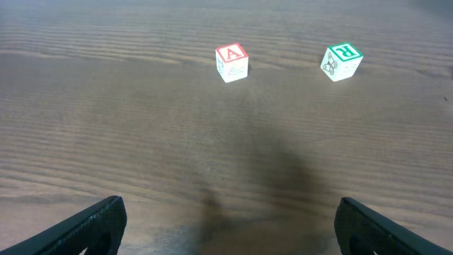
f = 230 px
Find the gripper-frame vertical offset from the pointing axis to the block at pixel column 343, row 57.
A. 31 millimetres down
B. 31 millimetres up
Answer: B
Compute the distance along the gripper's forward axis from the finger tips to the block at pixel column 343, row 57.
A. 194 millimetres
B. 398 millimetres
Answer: A
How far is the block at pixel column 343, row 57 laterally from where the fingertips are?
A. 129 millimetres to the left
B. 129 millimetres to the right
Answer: B
